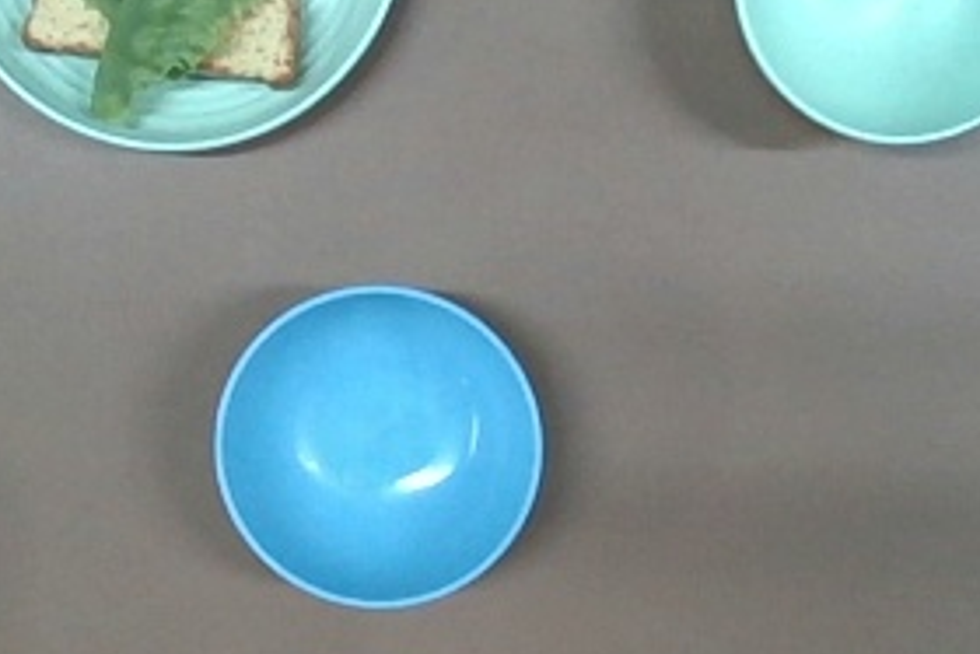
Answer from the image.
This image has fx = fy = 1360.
The bowl located at (379, 449) is approximately 5.4 inches in width.
The distance from the camera to the bowl located at (379, 449) comes out to 24.0 inches.
